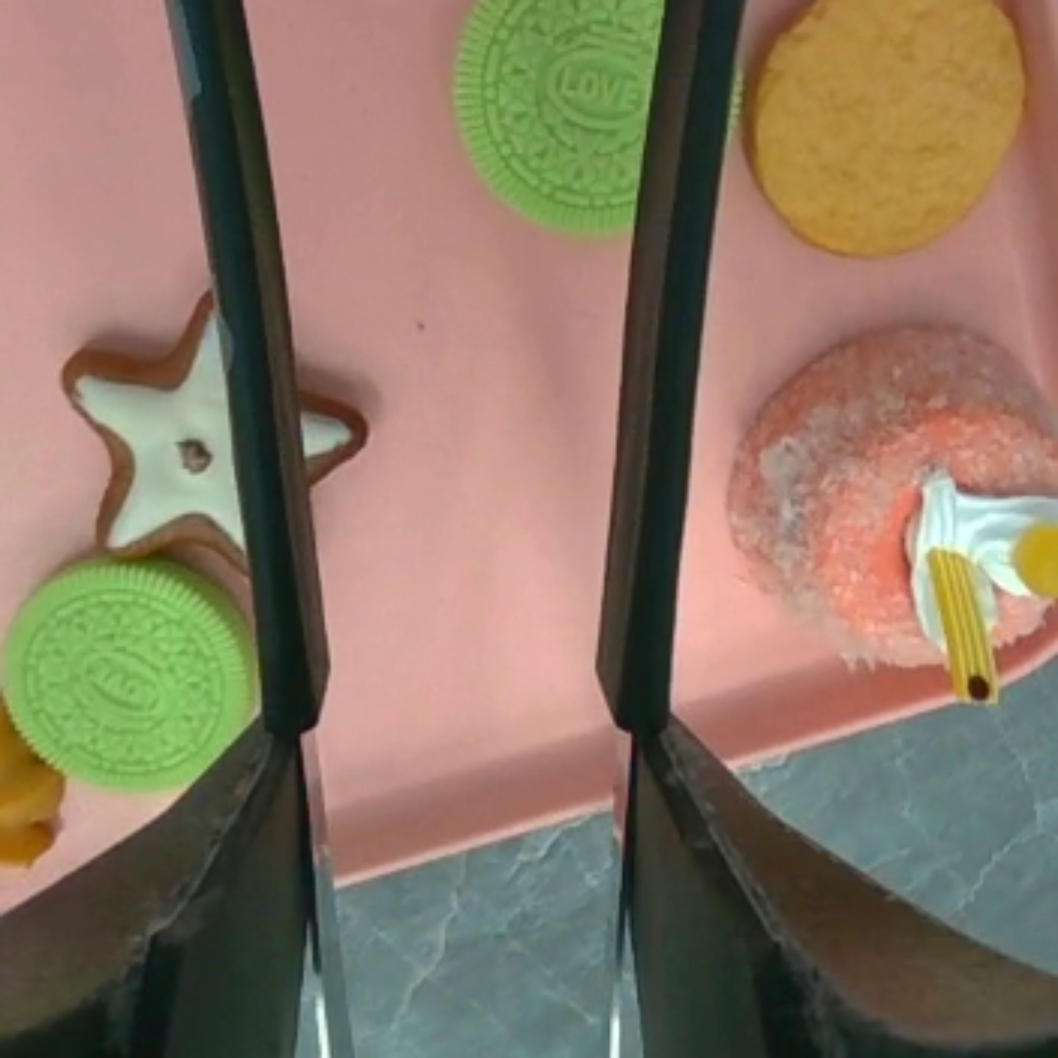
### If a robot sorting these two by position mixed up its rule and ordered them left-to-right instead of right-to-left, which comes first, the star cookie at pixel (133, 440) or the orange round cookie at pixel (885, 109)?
the star cookie

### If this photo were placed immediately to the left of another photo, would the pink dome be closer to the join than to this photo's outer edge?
yes

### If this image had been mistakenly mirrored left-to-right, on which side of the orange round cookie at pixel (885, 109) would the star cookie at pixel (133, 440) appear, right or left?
right

